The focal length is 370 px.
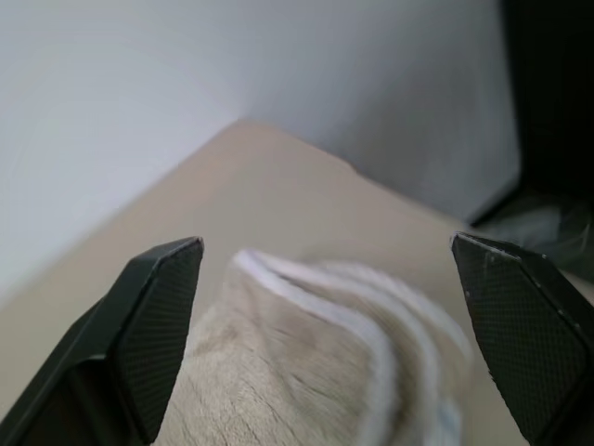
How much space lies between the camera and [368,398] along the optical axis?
143mm

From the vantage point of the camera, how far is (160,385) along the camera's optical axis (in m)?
0.072

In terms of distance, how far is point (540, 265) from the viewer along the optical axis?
0.074 meters

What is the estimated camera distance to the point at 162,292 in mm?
73

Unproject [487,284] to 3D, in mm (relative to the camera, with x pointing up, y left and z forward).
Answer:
(-15, -46, 86)

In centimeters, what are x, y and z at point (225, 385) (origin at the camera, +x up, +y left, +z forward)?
(-8.4, 3.4, 18.7)

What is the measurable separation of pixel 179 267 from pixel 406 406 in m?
0.107

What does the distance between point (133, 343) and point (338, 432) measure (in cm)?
11.0

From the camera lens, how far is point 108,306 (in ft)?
0.212

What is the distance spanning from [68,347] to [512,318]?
3.30 inches

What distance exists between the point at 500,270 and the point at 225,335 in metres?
0.163

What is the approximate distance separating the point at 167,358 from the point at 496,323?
0.072 metres

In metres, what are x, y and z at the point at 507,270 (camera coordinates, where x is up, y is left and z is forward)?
(-0.011, -0.045, 0.077)

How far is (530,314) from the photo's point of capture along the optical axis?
0.070 meters

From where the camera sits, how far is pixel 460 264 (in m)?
0.101

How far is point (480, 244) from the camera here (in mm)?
90

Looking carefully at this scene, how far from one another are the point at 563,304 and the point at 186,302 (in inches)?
3.04

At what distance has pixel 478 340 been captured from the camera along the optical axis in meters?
0.092
